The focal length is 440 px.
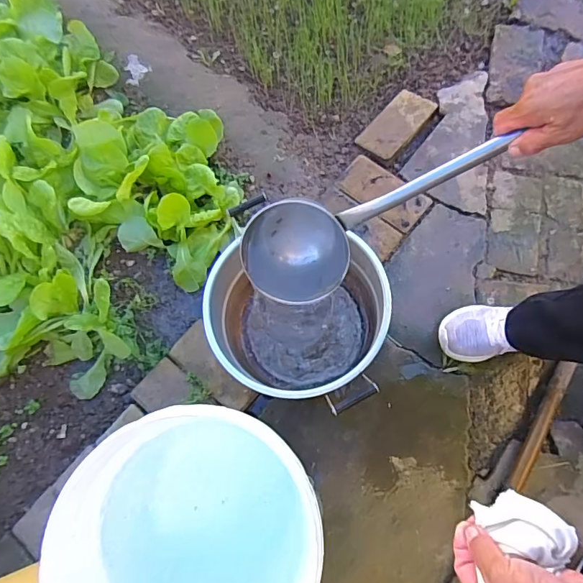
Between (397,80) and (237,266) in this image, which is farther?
(397,80)

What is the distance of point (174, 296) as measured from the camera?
35.89 inches

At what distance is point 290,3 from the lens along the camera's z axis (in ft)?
3.577

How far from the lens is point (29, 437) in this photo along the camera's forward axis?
81.8 cm

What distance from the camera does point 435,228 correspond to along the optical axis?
0.901 meters

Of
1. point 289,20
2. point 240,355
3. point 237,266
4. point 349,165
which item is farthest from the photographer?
point 289,20

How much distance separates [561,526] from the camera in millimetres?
373

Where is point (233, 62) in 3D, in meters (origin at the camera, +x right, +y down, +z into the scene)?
(-0.138, -0.543, 1.051)

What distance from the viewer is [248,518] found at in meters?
0.628

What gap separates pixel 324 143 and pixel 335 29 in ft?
1.004

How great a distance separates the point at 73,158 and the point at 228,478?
690mm

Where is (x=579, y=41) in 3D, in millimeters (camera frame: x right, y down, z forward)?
(654, -569, 1008)

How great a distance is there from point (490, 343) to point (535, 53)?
70.5 cm

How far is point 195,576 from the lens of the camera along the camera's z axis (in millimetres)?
558

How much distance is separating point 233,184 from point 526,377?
0.700 meters

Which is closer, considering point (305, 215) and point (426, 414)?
point (305, 215)

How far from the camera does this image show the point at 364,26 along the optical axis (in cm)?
106.9

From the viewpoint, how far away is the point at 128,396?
84.7 centimetres

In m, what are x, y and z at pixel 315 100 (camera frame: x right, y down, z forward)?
(0.057, -0.446, 1.032)

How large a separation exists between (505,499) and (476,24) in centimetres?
109.1

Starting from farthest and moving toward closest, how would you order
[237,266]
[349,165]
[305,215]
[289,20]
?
[289,20], [349,165], [237,266], [305,215]

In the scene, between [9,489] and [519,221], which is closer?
[9,489]

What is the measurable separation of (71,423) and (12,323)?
23.1cm
